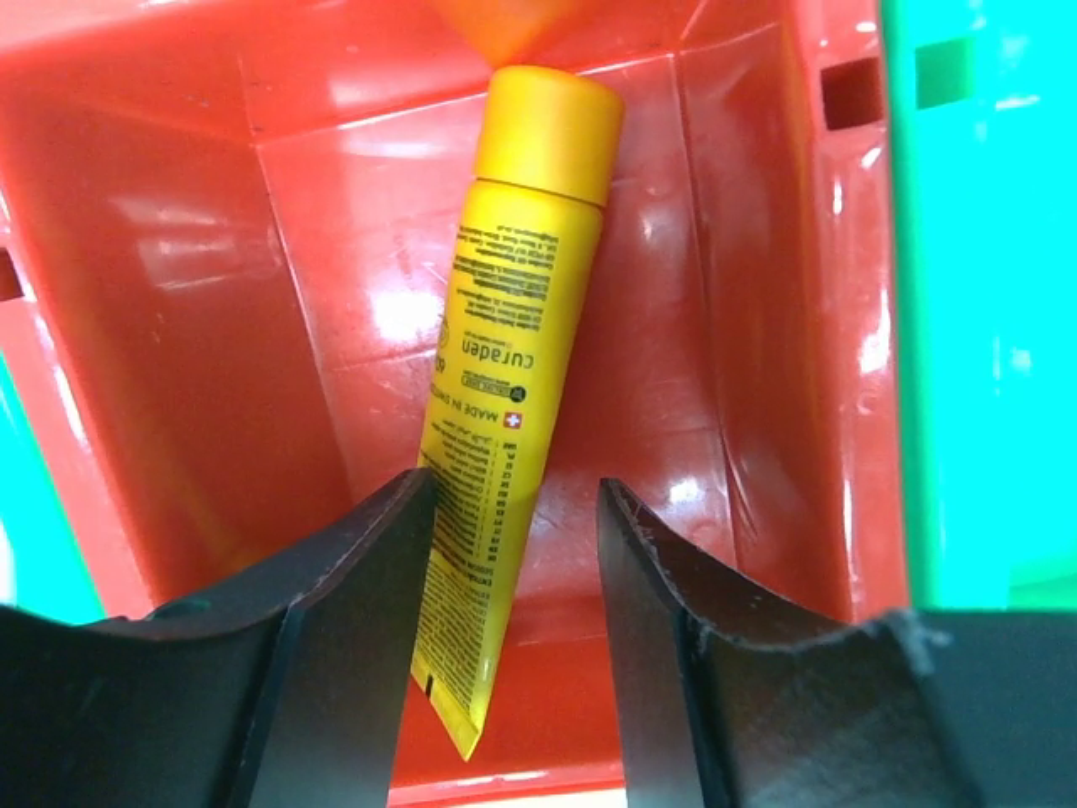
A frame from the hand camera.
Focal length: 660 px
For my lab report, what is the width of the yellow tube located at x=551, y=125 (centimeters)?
Around 2.7 centimeters.
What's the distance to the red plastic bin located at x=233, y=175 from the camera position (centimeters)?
Around 14.8 centimeters.
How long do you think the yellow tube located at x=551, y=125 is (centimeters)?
Around 14.0 centimeters.
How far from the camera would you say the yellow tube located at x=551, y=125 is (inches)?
Around 4.9 inches.
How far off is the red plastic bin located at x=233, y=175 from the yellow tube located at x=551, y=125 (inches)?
Around 2.9 inches.
